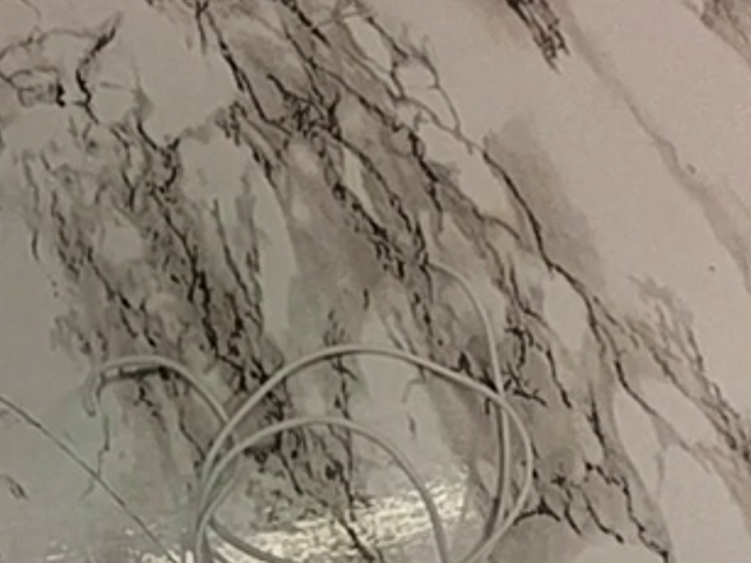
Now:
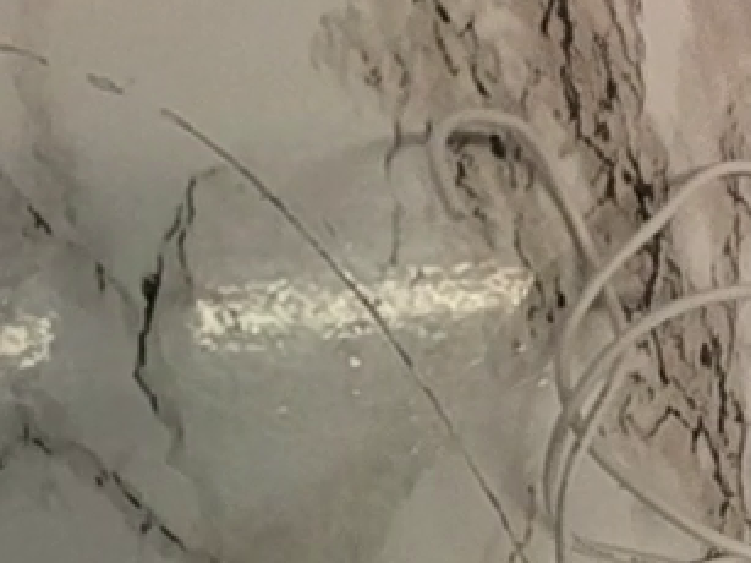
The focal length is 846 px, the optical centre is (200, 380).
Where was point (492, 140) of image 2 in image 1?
[160, 370]
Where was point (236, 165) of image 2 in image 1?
[14, 408]
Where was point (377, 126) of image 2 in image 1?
[91, 374]
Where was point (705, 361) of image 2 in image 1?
[330, 476]
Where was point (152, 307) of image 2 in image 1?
out of view
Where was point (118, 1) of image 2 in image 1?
out of view
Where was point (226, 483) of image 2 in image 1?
out of view
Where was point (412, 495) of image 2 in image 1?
out of view
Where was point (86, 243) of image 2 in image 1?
out of view
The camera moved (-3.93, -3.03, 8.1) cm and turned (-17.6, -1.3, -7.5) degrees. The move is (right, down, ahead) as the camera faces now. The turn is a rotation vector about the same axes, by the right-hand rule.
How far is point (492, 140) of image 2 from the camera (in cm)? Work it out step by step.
Match in image 1: (160, 370)
Lens distortion: too large to triangulate
Estimated depth ≈ 10.4 cm
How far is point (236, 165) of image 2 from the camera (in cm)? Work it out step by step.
Match in image 1: (14, 408)
Lens distortion: small
Corrected for the turn = (14, 408) rotated by (17.6, 1.3, 7.5) degrees = (42, 119)
Parallax in x = 42 - 236 = -194 px
Pixels from centre = 42 - 200 = -158 px
Depth = (focal length · move right - pixels from centre · move ahead) / parallax = (846 · (-3.93) - (-158) · 8.1) / (-194) = (-3324.78 - (-1279.8)) / (-194) = -2044.98 / (-194) = 10.5 cm
